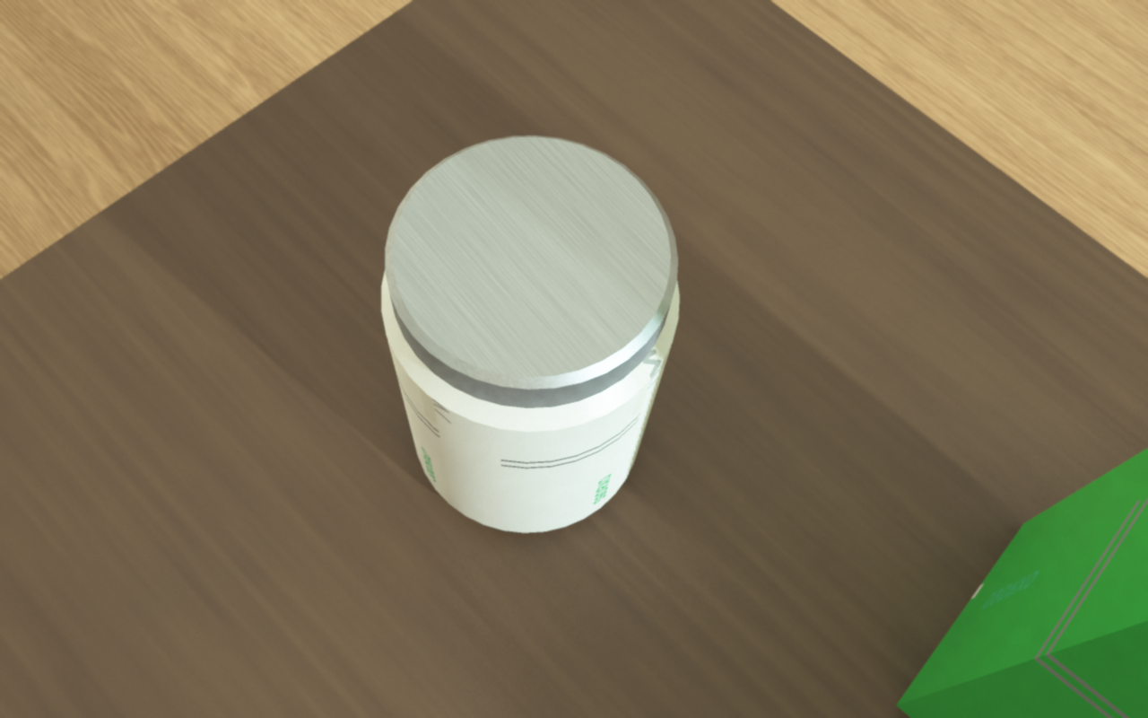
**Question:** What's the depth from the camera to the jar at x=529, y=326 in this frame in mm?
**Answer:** 225 mm

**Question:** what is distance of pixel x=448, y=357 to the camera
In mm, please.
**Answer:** 222 mm

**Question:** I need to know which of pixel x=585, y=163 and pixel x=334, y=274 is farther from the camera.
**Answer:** pixel x=334, y=274

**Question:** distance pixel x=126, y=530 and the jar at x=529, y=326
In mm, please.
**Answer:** 169 mm

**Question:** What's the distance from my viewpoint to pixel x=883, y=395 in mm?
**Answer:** 348 mm

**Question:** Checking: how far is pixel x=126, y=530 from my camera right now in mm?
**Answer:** 315 mm

